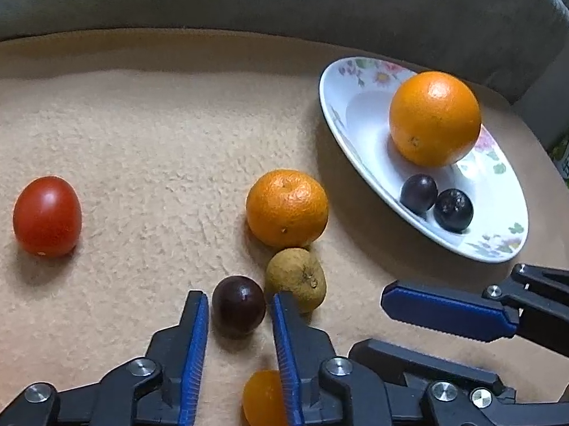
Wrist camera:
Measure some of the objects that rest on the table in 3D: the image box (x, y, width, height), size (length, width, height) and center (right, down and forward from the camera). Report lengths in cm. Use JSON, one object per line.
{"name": "red tomato", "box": [13, 176, 69, 81], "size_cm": [2.7, 2.6, 2.5], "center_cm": [-9.2, 0.5, 11.6]}
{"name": "small orange fruit", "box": [246, 169, 83, 80], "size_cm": [3.2, 3.1, 2.8], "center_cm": [-0.1, 0.2, 15.4]}

